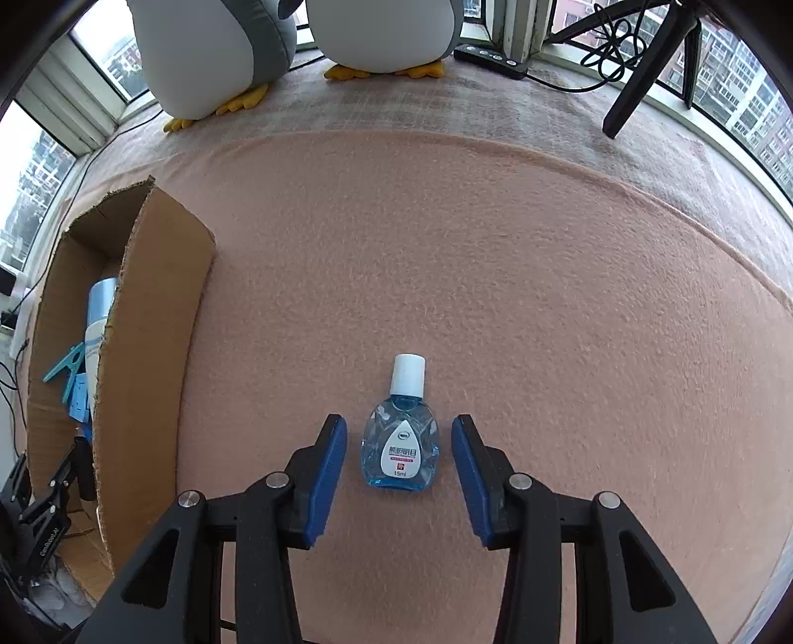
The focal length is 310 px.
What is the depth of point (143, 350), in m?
0.11
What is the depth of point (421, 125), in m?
0.17
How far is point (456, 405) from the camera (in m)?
0.13
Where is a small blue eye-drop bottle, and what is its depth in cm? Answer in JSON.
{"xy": [400, 448], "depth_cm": 11.1}
